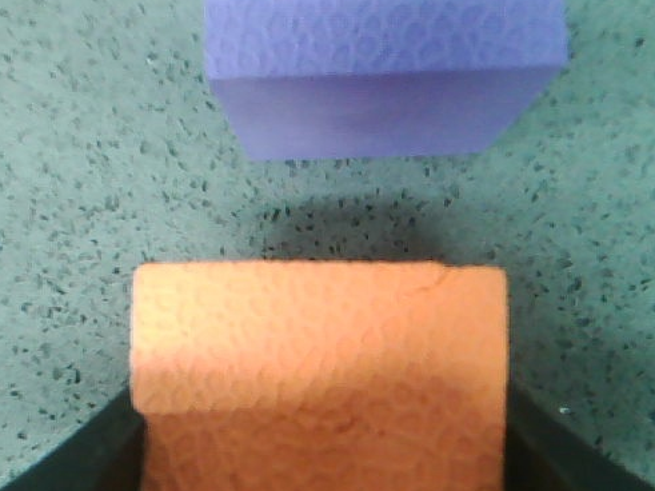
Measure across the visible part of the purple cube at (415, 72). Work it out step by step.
True span ≈ 5.8 cm
Endpoints: (207, 72), (555, 72)
Span in the image = 555 − 207 = 348 px
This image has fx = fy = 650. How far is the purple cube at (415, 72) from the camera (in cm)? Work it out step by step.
Depth = focal length × true span ÷ span in the image = 650 × 5.8 ÷ 348 = 10.8 cm
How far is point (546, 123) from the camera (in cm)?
16.7
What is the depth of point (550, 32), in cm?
10.8
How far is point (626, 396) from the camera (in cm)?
16.2
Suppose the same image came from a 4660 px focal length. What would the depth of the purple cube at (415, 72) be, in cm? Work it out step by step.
Depth = focal length × true span ÷ span in the image = 4660 × 5.8 ÷ 348 = 77.7 cm
